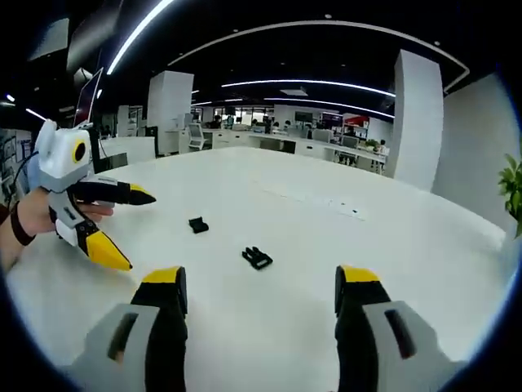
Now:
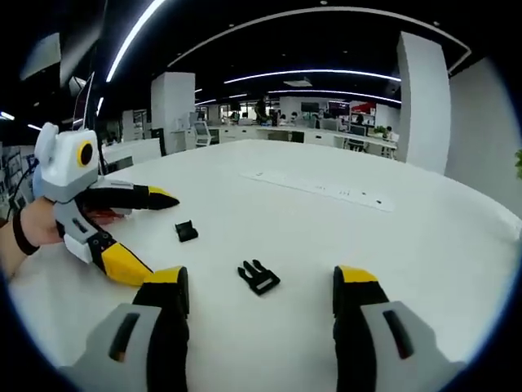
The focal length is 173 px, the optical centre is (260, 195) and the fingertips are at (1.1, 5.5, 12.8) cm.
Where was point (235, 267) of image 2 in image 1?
[239, 251]
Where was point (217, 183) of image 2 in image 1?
[214, 187]
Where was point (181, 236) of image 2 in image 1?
[196, 229]
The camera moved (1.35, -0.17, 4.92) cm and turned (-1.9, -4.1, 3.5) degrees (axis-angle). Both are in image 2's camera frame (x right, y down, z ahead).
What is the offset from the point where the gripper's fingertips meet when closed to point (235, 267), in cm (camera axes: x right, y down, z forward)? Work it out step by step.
Match in image 1: (239, 251)
Lens distortion: small
Corrected for the turn = (239, 251) rotated by (1.9, 4.1, -3.5) degrees = (255, 245)
Disparity in y = 245 - 267 = -22 px
Pixels from centre = 245 - 195 = 50 px
Depth = (focal length × move down - pixels from centre × move ahead) / disparity = (173 × (-0.17) - 50 × 4.92) / (-22) = (-29.41 - 246) / (-22) = -275.41 / (-22) = 12.5 cm
Right of the camera ≈ -1.9 cm
Down from the camera ≈ 5.6 cm
Offset = (right, down, depth) - fingertips = (-1.9, 5.6, 12.5) - (1.1, 5.5, 12.8) = (-3.0, 0.1, -0.3) cm
Would closing now pinch that exact spot? maybe
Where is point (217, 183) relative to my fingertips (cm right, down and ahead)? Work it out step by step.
Match in image 1: (214, 187)
Lens distortion: small
Corrected for the turn = (214, 187) rotated by (1.9, 4.1, -3.5) degrees = (226, 184)
Disparity in x = 226 - 217 = 9 px, too small to triangulate
Depth ≈ 30.0 cm
Right of the camera ≈ -7.7 cm
Down from the camera ≈ -2.1 cm
Offset = (right, down, depth) - fingertips = (-7.7, -2.1, 30.0) - (1.1, 5.5, 12.8) = (-8.8, -7.6, 17.2) cm
Would closing now pinch that exact spot? no
